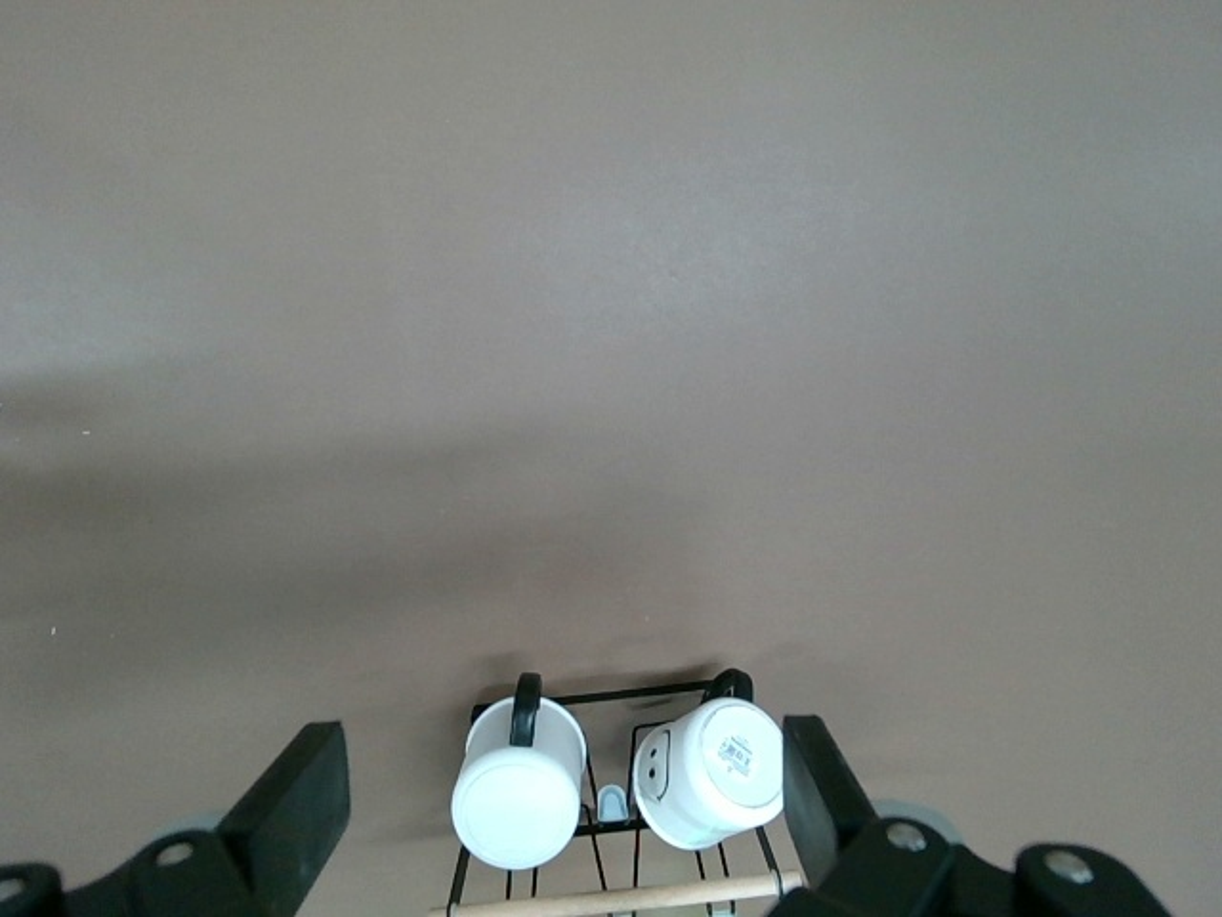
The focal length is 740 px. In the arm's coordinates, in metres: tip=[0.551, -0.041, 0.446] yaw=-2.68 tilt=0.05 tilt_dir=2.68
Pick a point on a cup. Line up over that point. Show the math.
Cup: at (516, 803)
Going straight down, the gripper lands at: (580, 450)
Offset right in the image ≈ -0.045 m
Offset up in the image ≈ -0.210 m
Image right, in the arm's axes = (cos(yaw), sin(yaw)) = (cos(-2.68), sin(-2.68)) = (-0.895, -0.445)
Image up, in the arm's axes = (-sin(yaw), cos(yaw)) = (0.445, -0.895)
Move = offset right · image right + offset up · image up = -0.045 · (-0.895, -0.445) + (-0.210) · (0.445, -0.895) = (-0.053, 0.208) m
Goal = tip + move = (0.551, -0.041) + (-0.053, 0.208) = (0.498, 0.167) m
Distance to move = √((-0.053)² + 0.208²) = 0.215 m
Already lined up (within 0.02 m)? 0.215 ≥ 0.02, so no
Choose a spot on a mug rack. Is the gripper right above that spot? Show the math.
Mug rack: at (722, 889)
Going straight down, the gripper lands at: (580, 450)
Offset right in the image ≈ 0.090 m
Offset up in the image ≈ -0.271 m
Image right, in the arm's axes = (cos(yaw), sin(yaw)) = (cos(-2.68), sin(-2.68)) = (-0.895, -0.445)
Image up, in the arm's axes = (-sin(yaw), cos(yaw)) = (0.445, -0.895)
Move = offset right · image right + offset up · image up = 0.090 · (-0.895, -0.445) + (-0.271) · (0.445, -0.895) = (-0.201, 0.202) m
Goal = tip + move = (0.551, -0.041) + (-0.201, 0.202) = (0.350, 0.161) m
Distance to move = √((-0.201)² + 0.202²) = 0.285 m
Lined up (within 0.02 m)? 0.285 ≥ 0.02, so no
